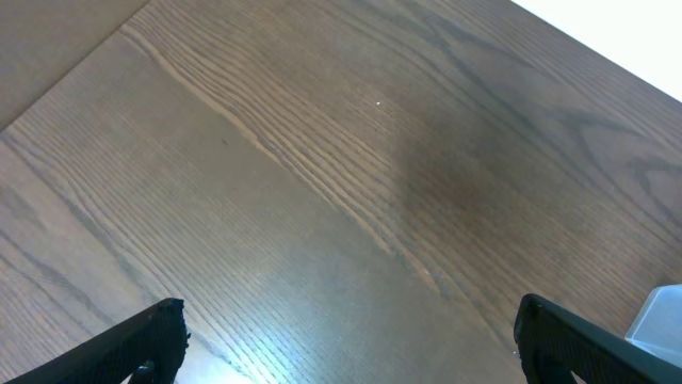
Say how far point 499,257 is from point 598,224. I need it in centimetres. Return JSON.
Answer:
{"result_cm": 11.7}
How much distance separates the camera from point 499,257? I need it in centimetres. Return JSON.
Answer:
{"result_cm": 36.4}
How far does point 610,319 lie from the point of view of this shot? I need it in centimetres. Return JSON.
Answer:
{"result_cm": 34.7}
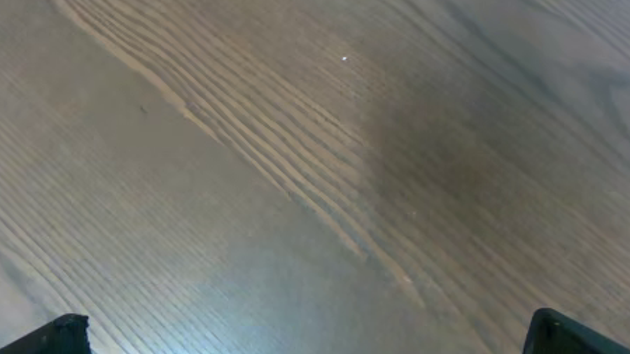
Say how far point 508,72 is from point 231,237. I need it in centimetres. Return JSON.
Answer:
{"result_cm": 28.0}
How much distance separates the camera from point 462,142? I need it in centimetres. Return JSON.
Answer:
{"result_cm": 38.9}
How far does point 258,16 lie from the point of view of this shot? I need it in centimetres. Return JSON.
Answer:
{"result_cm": 41.8}
